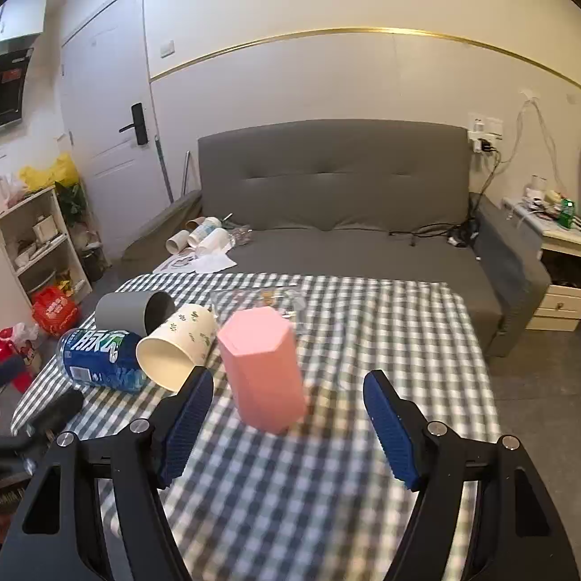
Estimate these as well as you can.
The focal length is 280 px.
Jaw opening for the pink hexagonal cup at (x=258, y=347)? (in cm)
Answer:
5.3 centimeters
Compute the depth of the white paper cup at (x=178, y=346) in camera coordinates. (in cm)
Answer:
23.5 centimeters
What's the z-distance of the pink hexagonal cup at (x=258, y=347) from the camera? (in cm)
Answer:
17.7 centimeters
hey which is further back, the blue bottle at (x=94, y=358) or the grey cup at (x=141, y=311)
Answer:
The grey cup
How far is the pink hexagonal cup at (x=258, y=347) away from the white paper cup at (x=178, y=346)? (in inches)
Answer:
3.9 inches
